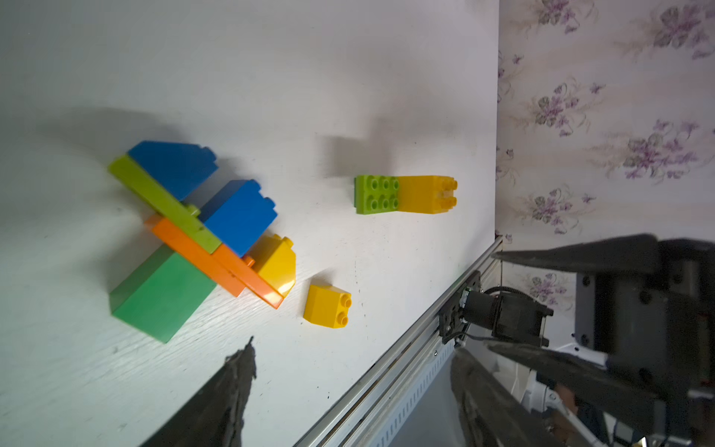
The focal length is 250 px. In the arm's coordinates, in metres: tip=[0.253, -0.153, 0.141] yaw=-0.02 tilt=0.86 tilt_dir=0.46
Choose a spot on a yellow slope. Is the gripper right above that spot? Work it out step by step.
Yellow slope: pixel (276, 265)
Where the gripper would land: (241, 288)
Error right in the image ≈ 0.026 m
Error up in the image ≈ 0.010 m
Image right, in the arm's axes = (cos(yaw), sin(yaw)) = (cos(-0.02), sin(-0.02)) = (1.000, -0.020)
Image up, in the arm's axes = (-sin(yaw), cos(yaw)) = (0.020, 1.000)
Move = error right · image right + error up · image up = 0.026 · (1.000, -0.020) + 0.010 · (0.020, 1.000) = (0.026, 0.009) m
Target = tip + move = (0.253, -0.153) + (0.026, 0.009) = (0.279, -0.144) m
Length of the move = √(0.026² + 0.009²) = 0.028 m
Lined up (within 0.02 m)? 0.028 ≥ 0.02, so no
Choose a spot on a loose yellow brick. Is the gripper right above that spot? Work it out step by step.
Loose yellow brick: pixel (327, 305)
Where the gripper would land: (241, 288)
Error right in the image ≈ 0.084 m
Error up in the image ≈ -0.042 m
Image right, in the arm's axes = (cos(yaw), sin(yaw)) = (cos(-0.02), sin(-0.02)) = (1.000, -0.020)
Image up, in the arm's axes = (-sin(yaw), cos(yaw)) = (0.020, 1.000)
Move = error right · image right + error up · image up = 0.084 · (1.000, -0.020) + (-0.042) · (0.020, 1.000) = (0.083, -0.044) m
Target = tip + move = (0.253, -0.153) + (0.083, -0.044) = (0.336, -0.197) m
Length of the move = √(0.083² + (-0.044)²) = 0.094 m
Lined up (within 0.02 m)? 0.094 ≥ 0.02, so no
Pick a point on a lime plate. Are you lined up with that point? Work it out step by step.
Lime plate: pixel (376, 193)
Where the gripper would land: (241, 288)
Error right in the image ≈ 0.110 m
Error up in the image ≈ 0.058 m
Image right, in the arm's axes = (cos(yaw), sin(yaw)) = (cos(-0.02), sin(-0.02)) = (1.000, -0.020)
Image up, in the arm's axes = (-sin(yaw), cos(yaw)) = (0.020, 1.000)
Move = error right · image right + error up · image up = 0.110 · (1.000, -0.020) + 0.058 · (0.020, 1.000) = (0.111, 0.056) m
Target = tip + move = (0.253, -0.153) + (0.111, 0.056) = (0.364, -0.097) m
Length of the move = √(0.111² + 0.056²) = 0.124 m
Lined up (within 0.02 m)? 0.124 ≥ 0.02, so no
